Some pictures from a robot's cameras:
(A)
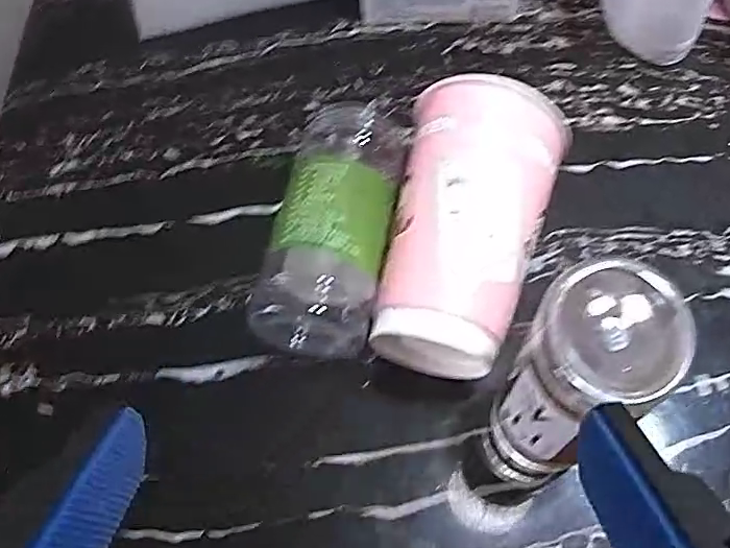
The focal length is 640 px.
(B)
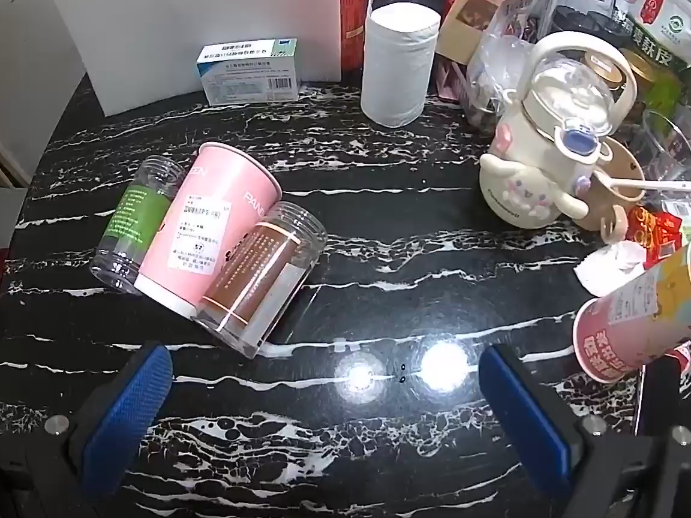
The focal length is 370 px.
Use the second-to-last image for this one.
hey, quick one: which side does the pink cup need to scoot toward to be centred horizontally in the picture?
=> Left
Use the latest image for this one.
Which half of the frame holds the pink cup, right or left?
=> Left
